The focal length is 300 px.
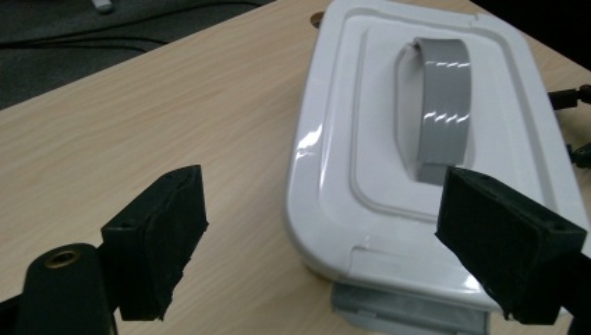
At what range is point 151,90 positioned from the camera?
36.6cm

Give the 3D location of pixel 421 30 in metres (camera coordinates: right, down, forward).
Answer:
(0.110, -0.120, 0.262)

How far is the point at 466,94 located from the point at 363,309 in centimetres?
18.4

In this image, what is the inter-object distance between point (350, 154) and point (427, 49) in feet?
0.262

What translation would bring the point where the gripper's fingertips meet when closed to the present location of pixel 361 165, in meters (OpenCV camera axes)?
(0.031, -0.009, 0.075)

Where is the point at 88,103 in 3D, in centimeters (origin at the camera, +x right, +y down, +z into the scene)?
(-24.1, -7.4, 35.0)

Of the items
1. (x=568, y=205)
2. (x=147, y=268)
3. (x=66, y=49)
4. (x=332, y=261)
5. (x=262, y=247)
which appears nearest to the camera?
(x=147, y=268)

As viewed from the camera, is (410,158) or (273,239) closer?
(410,158)

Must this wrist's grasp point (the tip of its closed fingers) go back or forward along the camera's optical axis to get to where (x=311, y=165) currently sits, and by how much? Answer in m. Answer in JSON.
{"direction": "forward", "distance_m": 0.065}

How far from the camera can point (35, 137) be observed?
32.2 cm

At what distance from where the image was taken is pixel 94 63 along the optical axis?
4.075ft

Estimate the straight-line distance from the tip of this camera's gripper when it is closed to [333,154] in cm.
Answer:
7.6

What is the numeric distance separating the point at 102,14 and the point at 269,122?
151.0 cm

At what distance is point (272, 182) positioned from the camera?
1.033 feet

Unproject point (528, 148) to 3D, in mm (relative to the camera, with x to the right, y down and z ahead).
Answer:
(162, -13, 208)

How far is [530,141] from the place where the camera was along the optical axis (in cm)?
20.9

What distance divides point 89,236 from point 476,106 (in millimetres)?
347

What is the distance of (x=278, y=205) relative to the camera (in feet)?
0.991

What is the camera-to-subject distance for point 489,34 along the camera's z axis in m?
0.260

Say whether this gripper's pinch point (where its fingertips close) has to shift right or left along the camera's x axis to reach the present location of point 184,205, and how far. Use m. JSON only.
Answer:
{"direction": "left", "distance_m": 0.040}

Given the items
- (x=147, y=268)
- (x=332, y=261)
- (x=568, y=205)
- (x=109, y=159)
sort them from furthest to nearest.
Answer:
(x=109, y=159) > (x=568, y=205) > (x=332, y=261) > (x=147, y=268)

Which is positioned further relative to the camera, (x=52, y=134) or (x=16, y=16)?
(x=16, y=16)

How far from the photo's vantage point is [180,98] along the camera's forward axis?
1.191 feet

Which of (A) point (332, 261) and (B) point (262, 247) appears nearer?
(A) point (332, 261)

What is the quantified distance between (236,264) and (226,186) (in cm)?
8.0

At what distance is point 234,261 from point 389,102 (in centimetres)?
18.7

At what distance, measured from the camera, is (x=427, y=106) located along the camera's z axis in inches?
6.97
